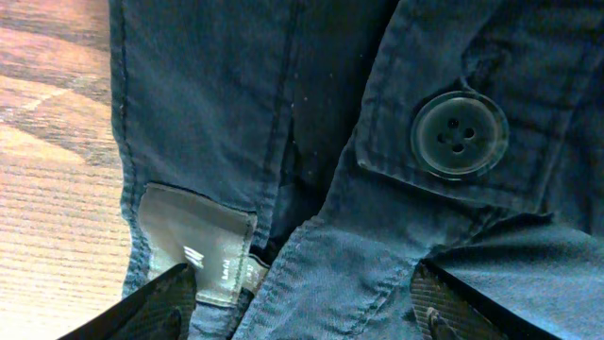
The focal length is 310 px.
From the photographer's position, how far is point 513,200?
0.071 meters

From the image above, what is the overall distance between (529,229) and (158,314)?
97 millimetres

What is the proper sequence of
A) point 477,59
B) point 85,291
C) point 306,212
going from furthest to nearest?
point 85,291 > point 306,212 > point 477,59

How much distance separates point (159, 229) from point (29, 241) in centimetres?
5.2

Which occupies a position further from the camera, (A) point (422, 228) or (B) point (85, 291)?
(B) point (85, 291)

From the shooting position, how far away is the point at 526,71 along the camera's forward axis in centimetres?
6.2

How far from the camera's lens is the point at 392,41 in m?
0.060

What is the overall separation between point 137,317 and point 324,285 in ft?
0.162

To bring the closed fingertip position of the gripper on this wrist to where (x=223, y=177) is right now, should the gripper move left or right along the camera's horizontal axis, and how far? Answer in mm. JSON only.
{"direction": "left", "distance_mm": 19}

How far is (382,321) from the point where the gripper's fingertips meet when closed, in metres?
0.032

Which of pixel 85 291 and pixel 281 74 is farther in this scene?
pixel 85 291

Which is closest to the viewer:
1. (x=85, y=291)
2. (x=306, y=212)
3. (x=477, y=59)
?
(x=477, y=59)

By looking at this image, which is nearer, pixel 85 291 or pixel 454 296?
pixel 454 296

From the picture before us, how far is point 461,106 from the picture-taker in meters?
0.063

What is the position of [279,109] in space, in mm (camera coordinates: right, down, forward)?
(-6, -14, 70)

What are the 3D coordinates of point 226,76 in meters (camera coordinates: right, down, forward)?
(-0.017, -0.021, 0.067)

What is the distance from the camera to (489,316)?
0.061 metres

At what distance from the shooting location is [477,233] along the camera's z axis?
7.9 centimetres

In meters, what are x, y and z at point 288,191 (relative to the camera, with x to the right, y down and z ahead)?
(-0.004, 0.005, 0.078)

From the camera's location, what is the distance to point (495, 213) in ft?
0.249

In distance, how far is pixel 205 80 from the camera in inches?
2.65

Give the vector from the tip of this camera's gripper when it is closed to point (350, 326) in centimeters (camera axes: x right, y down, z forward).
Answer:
(1.6, 1.7, 0.5)

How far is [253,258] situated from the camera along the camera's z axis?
0.087 m

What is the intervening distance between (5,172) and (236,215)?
0.222 feet

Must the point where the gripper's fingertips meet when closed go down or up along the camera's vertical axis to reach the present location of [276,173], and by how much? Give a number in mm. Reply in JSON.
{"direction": "up", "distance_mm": 33}

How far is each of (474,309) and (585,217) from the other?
3.9 centimetres
